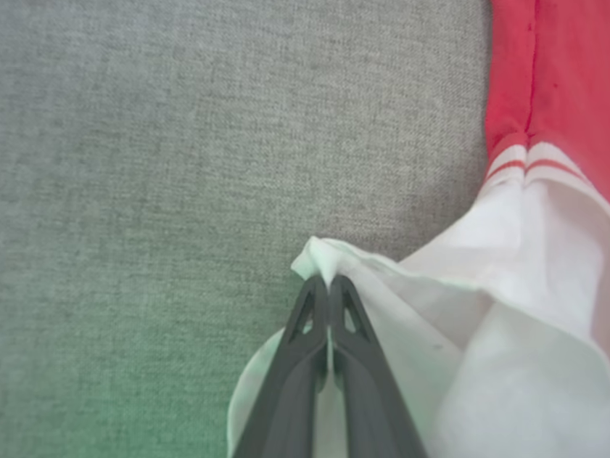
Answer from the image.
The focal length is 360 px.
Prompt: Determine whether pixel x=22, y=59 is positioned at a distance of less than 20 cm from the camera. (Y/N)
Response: Y

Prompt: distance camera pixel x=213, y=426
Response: Approximately 9.4 cm

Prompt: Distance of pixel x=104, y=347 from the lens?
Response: Approximately 9.1 cm

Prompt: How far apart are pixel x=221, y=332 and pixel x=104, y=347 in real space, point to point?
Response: Approximately 2.9 cm

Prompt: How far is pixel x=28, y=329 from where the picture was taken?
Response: Approximately 8.9 cm

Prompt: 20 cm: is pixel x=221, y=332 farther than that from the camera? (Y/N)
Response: N

